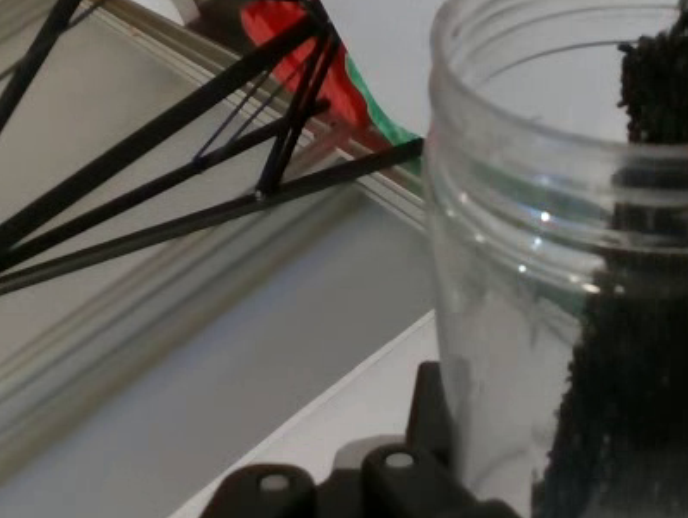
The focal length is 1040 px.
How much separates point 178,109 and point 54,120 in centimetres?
112.6

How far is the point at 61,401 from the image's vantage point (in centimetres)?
111.3

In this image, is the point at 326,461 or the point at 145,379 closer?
the point at 326,461

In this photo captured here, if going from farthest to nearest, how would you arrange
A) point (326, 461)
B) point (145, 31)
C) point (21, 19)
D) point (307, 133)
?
point (21, 19) > point (145, 31) > point (307, 133) > point (326, 461)

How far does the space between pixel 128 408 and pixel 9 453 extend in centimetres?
13.9

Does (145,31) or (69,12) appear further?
(145,31)

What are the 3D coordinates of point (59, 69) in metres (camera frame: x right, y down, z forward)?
(-0.577, -0.386, 2.165)

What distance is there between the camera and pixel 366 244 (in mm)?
1124

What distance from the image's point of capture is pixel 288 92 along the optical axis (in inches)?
50.93

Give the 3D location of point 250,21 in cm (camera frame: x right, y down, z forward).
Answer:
(-11.3, -29.0, 127.4)

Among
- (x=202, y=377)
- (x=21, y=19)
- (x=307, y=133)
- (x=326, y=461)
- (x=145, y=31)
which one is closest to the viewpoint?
(x=326, y=461)

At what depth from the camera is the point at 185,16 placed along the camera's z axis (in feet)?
4.355

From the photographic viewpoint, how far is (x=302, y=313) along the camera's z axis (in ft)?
3.560

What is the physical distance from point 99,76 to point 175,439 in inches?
47.09

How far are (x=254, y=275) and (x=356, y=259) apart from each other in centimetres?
12.7

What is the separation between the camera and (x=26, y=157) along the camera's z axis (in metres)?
1.898

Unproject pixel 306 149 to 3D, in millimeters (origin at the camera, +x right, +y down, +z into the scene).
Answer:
(-44, -127, 1207)

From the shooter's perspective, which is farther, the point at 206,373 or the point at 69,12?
the point at 206,373

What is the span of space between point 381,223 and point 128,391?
320 mm

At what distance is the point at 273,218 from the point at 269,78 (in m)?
0.254

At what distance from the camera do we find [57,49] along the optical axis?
2261mm

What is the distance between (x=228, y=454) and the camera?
96.3cm

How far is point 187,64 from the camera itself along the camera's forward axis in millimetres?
1760
